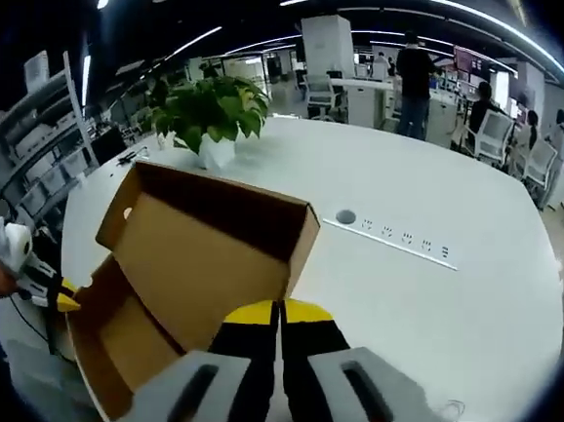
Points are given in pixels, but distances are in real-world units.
how far the point at (x=357, y=117) from the point at (x=322, y=101)
Roughly is fine.
=> 0.6 m
Could you check which is nearer to the camera, the point at (x=327, y=70) or the point at (x=195, y=223)?
=> the point at (x=195, y=223)
what is distance of the point at (x=322, y=101) to the camera
Roughly is fine.
=> 2.8 m
How far apart, point to point, are the point at (x=327, y=70) and the point at (x=316, y=40)? Roughly is fine.
=> 0.9 m
Going by depth from the camera, is the point at (x=357, y=117) the nearer one relative to the point at (x=372, y=71)? Yes or no?
=> yes
What's the z-distance of the point at (x=316, y=40) from the camera? Roughly is fine.
=> 3.8 m
For the log: distance between the point at (x=195, y=223) and the point at (x=372, y=71)? Roughly is fine.
=> 5.5 m
Is the point at (x=234, y=287) more than 0.07 m from where the picture was taken? Yes or no?
=> yes
